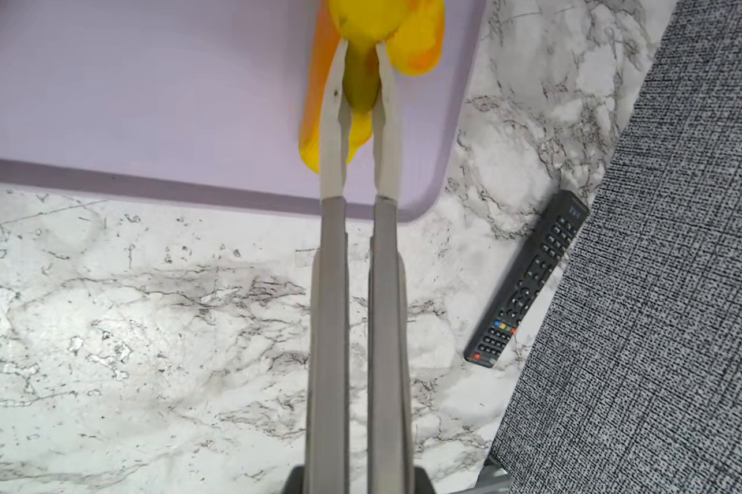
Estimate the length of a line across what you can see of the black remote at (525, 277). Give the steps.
Physical size ≈ 17.4 cm
Opposite edges: (474, 363), (575, 195)
Size in pixels = √((575 - 474)² + (363 - 195)²) = 196 px
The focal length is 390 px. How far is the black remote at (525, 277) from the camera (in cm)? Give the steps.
Distance from the camera = focal length · physical size / size in pixels = 390 · 17.4 / 196 = 34.6 cm
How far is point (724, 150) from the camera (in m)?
0.382
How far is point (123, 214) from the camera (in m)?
0.204
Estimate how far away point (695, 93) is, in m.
0.407
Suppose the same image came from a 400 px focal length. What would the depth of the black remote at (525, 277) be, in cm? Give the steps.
Distance from the camera = focal length · physical size / size in pixels = 400 · 17.4 / 196 = 35.5 cm
